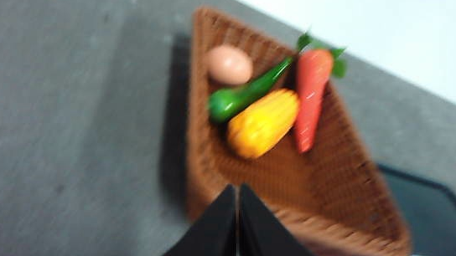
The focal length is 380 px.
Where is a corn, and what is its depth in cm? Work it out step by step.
Location: (256, 128)
Endpoints: (252, 104), (278, 141)
Apparent size = √((278 − 252)² + (141 − 104)²) = 45 px
True size ≈ 4.1 cm
Distance = focal length × true size / apparent size = 380 × 4.1 / 45 = 34.6 cm
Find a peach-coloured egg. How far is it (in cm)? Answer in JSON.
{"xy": [230, 67], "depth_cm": 42.2}
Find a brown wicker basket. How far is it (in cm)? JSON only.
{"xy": [327, 192], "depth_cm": 37.2}
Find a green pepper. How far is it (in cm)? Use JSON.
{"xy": [228, 102], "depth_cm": 35.9}
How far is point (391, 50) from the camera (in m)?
0.888
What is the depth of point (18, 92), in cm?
30.2
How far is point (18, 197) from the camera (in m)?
0.238
